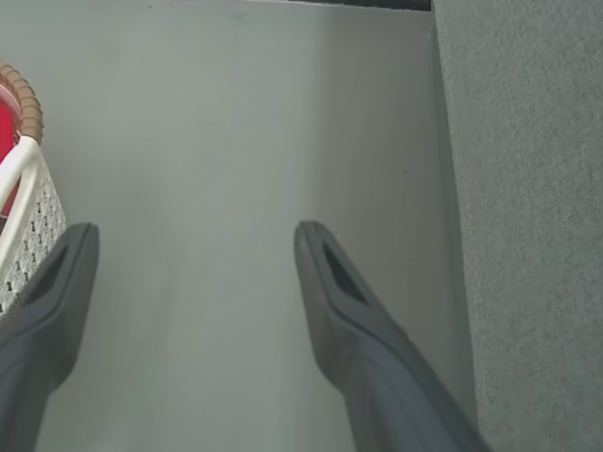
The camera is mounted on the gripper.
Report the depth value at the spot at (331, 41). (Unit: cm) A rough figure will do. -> Approx. 49 cm
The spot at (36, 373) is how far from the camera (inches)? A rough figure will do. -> Approx. 3 in
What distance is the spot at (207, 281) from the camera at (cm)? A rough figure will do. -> Approx. 36 cm
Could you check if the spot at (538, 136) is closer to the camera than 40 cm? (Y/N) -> Y
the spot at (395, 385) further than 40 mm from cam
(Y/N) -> Y
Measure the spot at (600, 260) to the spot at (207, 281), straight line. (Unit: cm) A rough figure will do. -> Approx. 25 cm
